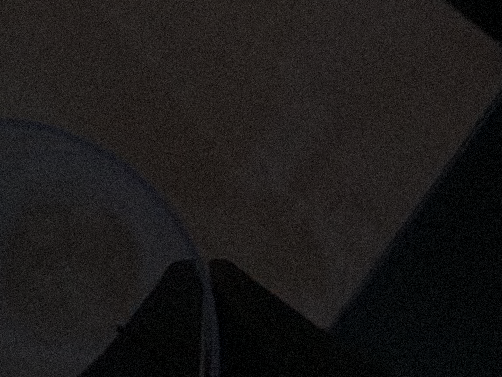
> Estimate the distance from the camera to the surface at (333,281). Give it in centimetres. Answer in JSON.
{"result_cm": 21.3}
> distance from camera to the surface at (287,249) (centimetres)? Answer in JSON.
{"result_cm": 20.7}
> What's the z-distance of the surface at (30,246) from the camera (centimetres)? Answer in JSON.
{"result_cm": 13.0}
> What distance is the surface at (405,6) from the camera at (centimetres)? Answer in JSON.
{"result_cm": 20.8}
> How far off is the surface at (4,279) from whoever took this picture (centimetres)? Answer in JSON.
{"result_cm": 12.6}
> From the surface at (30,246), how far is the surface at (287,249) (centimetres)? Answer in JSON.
{"result_cm": 10.1}
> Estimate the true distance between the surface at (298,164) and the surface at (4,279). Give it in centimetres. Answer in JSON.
{"result_cm": 11.2}
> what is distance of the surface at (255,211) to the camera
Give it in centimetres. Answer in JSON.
{"result_cm": 20.3}
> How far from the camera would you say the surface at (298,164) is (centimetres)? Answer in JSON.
{"result_cm": 20.5}
